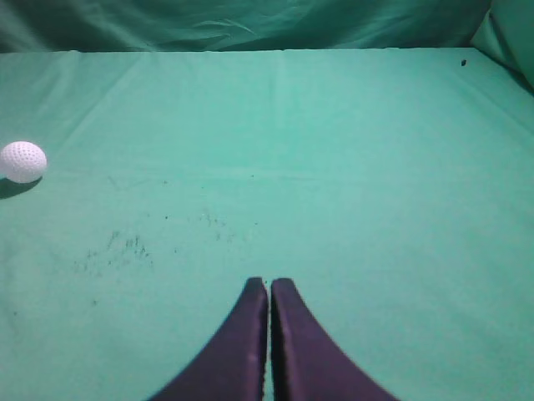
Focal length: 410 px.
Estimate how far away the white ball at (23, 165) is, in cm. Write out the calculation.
True span ≈ 3.9 cm
Edges: (23, 141), (23, 183)
Span in pixels = 183 - 141 = 42 px
Distance from the camera = focal length * true span / span in pixels = 410 * 3.9 / 42 = 38.1 cm
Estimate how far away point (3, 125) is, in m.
0.499
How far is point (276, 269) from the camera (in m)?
0.298
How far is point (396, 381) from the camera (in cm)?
23.0
